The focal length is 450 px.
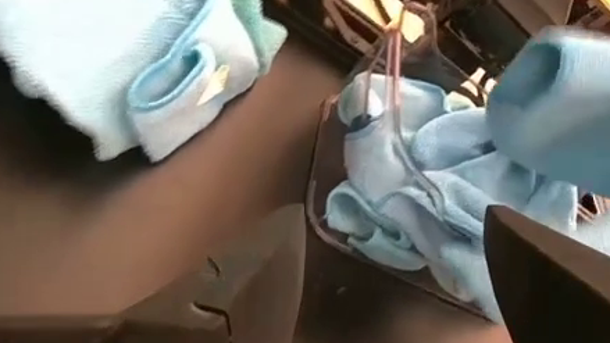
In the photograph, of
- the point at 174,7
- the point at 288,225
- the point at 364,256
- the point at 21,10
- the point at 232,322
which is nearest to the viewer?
the point at 232,322

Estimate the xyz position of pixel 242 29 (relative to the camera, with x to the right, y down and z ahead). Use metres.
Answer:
(-0.035, -0.080, 0.254)

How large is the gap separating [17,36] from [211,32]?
0.262 ft

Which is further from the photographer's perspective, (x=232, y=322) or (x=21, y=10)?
(x=21, y=10)

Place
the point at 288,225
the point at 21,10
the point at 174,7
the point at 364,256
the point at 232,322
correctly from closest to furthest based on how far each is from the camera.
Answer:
the point at 232,322, the point at 288,225, the point at 21,10, the point at 174,7, the point at 364,256

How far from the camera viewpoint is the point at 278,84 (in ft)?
1.18

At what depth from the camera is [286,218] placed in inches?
3.78

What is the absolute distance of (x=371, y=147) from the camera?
0.28 m

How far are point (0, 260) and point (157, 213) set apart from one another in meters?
0.07

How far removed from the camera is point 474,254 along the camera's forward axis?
10.77 inches

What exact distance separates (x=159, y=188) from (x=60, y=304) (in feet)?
0.25

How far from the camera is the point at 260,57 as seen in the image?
294 millimetres

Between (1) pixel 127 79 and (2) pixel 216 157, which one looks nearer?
(1) pixel 127 79

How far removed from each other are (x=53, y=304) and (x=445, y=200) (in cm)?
20.5

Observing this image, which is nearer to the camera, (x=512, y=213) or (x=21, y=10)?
(x=512, y=213)

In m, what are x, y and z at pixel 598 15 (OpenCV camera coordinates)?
(1.961, -1.039, 2.761)

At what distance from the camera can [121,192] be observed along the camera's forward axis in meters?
0.25

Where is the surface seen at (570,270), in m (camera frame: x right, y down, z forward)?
(0.043, 0.016, 0.069)

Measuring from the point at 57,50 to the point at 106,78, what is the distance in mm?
21

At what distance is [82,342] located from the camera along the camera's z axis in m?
0.04

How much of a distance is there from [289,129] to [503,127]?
6.14 inches

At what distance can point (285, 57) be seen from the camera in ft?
1.24

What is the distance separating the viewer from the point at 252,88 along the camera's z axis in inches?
13.44
